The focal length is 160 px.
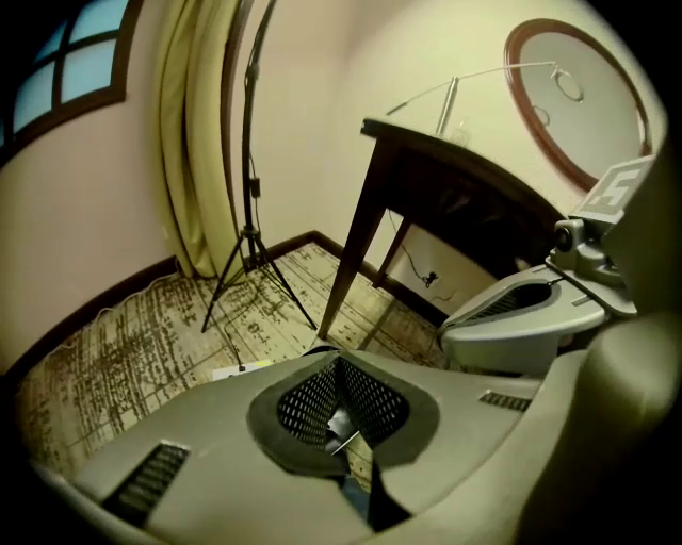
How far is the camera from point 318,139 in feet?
2.41

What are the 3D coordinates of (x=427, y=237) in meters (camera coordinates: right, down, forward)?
(0.416, -0.142, 0.680)

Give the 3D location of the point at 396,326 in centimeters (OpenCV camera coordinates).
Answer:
(30.9, 30.3, 78.6)

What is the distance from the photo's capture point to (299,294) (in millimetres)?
815

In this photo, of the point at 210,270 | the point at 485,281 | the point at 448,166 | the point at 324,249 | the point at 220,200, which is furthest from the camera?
the point at 324,249

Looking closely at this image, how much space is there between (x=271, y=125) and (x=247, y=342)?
36.51 inches

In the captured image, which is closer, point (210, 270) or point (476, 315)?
point (476, 315)

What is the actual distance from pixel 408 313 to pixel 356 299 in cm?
31.9

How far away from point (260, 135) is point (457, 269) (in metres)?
1.06

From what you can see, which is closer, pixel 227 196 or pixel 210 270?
pixel 227 196

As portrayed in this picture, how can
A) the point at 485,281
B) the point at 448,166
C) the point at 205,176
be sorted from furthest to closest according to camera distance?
the point at 485,281, the point at 205,176, the point at 448,166

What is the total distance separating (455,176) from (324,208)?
920mm

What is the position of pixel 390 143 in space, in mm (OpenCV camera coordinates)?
(76, -180, 190)

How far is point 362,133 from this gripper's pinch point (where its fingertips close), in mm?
271

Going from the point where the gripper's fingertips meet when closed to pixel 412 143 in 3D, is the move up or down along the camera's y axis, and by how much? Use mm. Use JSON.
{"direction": "up", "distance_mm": 216}

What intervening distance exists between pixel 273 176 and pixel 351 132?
0.46 m

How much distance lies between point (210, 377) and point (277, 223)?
81.3cm

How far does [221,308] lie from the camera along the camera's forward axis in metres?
0.65

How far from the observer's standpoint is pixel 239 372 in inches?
18.04

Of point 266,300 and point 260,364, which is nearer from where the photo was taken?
point 260,364

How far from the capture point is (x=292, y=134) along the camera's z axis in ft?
2.05

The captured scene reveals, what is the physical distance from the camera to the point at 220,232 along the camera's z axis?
1.834ft

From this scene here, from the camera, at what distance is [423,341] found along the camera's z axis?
29.28 inches

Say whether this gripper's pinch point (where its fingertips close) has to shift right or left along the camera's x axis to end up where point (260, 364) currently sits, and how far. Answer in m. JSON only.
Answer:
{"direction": "left", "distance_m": 0.298}

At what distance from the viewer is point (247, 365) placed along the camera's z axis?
498mm

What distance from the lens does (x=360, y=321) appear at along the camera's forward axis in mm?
765

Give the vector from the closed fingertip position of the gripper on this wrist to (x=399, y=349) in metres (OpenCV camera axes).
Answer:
(0.283, 0.333, 0.579)
